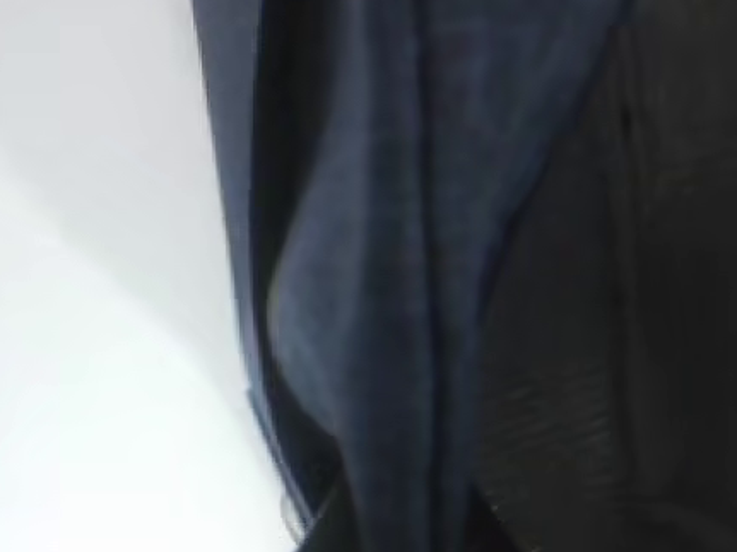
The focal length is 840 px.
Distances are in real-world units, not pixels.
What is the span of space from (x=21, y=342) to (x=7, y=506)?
5.3 cm

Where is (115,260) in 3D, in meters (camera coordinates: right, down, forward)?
(-0.082, -0.005, 0.274)

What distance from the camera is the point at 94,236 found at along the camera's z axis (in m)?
0.273

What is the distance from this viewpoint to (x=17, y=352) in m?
0.272

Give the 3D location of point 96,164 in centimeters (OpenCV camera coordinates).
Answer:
(-8.7, -3.5, 27.3)

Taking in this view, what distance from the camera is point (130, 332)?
0.903ft

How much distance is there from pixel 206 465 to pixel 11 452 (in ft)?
0.201

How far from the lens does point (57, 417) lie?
27.4cm

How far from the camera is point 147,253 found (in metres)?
0.275

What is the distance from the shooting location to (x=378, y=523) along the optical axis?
0.097m

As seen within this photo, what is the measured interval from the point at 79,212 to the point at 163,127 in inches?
1.50

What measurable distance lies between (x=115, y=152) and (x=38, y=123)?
25 mm

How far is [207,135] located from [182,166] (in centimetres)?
1.3

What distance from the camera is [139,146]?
274mm

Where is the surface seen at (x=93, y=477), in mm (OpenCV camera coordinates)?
(-89, 66, 275)

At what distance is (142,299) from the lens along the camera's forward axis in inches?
10.85

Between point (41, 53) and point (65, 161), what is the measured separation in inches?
1.33

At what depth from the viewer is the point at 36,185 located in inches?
10.67
